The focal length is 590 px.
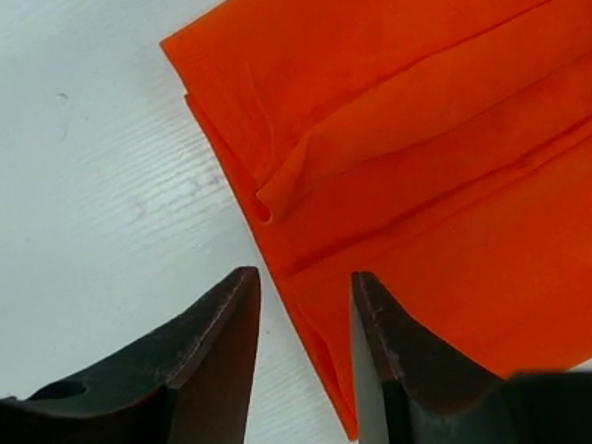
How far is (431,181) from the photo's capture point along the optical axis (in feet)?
0.914

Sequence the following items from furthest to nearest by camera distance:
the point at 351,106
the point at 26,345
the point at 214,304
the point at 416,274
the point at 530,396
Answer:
the point at 26,345 → the point at 416,274 → the point at 351,106 → the point at 214,304 → the point at 530,396

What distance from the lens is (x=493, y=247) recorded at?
0.282 m

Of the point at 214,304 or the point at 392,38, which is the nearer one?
the point at 214,304

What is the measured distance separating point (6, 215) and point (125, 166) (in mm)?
64

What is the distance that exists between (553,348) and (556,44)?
5.85 inches

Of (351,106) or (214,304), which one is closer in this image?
(214,304)

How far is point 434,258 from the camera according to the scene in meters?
0.282

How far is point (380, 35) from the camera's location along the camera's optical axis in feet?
0.869

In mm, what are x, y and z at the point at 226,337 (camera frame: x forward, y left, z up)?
(106, 12, -21)

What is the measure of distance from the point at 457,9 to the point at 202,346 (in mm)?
221

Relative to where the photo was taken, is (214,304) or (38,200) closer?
(214,304)

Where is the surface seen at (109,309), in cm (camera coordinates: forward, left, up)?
(30.1, 9.4, -4.4)

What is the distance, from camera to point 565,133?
0.276 meters

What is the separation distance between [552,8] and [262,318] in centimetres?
20.2

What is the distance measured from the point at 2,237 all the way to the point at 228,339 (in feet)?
0.762

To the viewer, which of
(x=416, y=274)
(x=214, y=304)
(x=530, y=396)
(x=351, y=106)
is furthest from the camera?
(x=416, y=274)

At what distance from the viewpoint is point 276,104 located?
10.66 inches

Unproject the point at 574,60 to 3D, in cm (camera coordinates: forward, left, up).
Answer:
(26.4, -12.9, 7.5)

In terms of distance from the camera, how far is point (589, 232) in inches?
11.14

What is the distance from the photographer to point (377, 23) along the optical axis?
26.4 cm

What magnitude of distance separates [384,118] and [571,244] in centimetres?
11.4

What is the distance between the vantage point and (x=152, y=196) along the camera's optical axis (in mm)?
294
